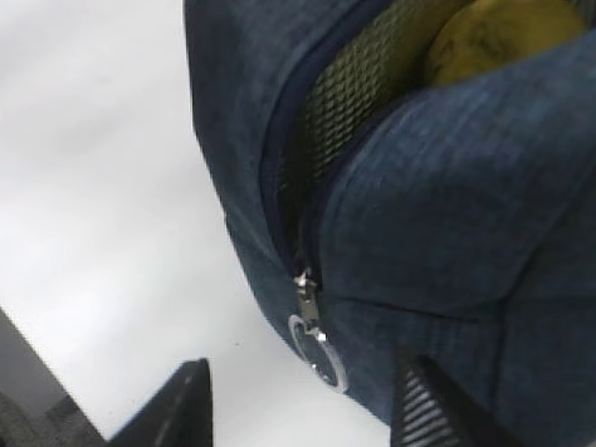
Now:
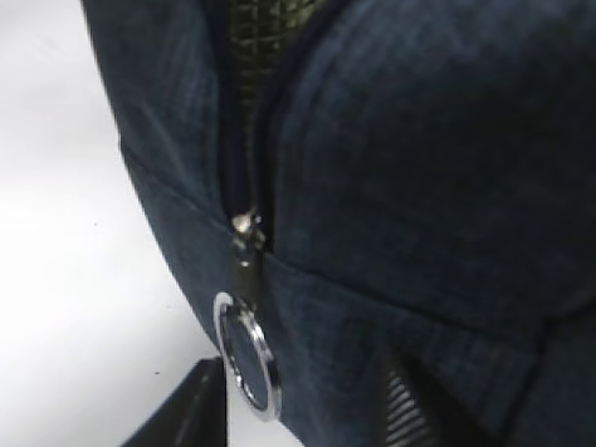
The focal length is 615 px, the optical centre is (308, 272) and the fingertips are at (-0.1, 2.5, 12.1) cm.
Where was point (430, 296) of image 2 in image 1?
[423, 302]
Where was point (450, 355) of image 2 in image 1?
[448, 338]
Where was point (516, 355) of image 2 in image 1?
[488, 326]
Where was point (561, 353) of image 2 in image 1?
[513, 319]
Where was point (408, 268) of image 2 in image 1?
[406, 288]
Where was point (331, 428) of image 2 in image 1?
[386, 391]
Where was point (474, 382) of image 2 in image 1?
[467, 351]
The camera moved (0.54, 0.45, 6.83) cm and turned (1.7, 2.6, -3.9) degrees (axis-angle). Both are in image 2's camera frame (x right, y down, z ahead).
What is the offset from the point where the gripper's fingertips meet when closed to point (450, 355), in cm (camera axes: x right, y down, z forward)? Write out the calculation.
Match in image 1: (448, 338)
Lens distortion: small
With the camera's turn undone = (448, 338) rotated by (-1.7, -2.6, 3.9) degrees = (414, 364)
Shift in x = 414 - 450 = -36 px
Pixels from centre = 414 - 308 = 106 px
Depth = (focal length * move right - pixels from centre * move ahead) / shift = (615 * 0.54 - 106 * 6.83) / (-36) = (332.1 - 723.98) / (-36) = -391.88 / (-36) = 10.9 cm
Right of the camera = (x - centre x) * depth / focal length = (450 - 308) * 10.9 / 615 = 2.5 cm
Down from the camera = (y - centre y) * depth / focal length = (355 - 272) * 10.9 / 615 = 1.5 cm
Offset = (right, down, depth) - fingertips = (2.5, 1.5, 10.9) - (-0.1, 2.5, 12.1) = (2.6, -1.0, -1.2) cm
Would the fingertips close on that exact spot? maybe
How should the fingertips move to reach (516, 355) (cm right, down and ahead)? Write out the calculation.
Match in image 1: (488, 326)
Lens distortion: small
With the camera's turn undone = (488, 326) rotated by (-1.7, -2.6, 3.9) degrees = (454, 355)
Shift in x = 454 - 516 = -62 px
Pixels from centre = 454 - 308 = 146 px
Depth = (focal length * move right - pixels from centre * move ahead) / shift = (615 * 0.54 - 146 * 6.83) / (-62) = (332.1 - 997.18) / (-62) = -665.08 / (-62) = 10.7 cm
Right of the camera = (x - centre x) * depth / focal length = (516 - 308) * 10.7 / 615 = 3.6 cm
Down from the camera = (y - centre y) * depth / focal length = (355 - 272) * 10.7 / 615 = 1.4 cm
Offset = (right, down, depth) - fingertips = (3.6, 1.4, 10.7) - (-0.1, 2.5, 12.1) = (3.7, -1.1, -1.4) cm
Would the fingertips close on that exact spot? maybe
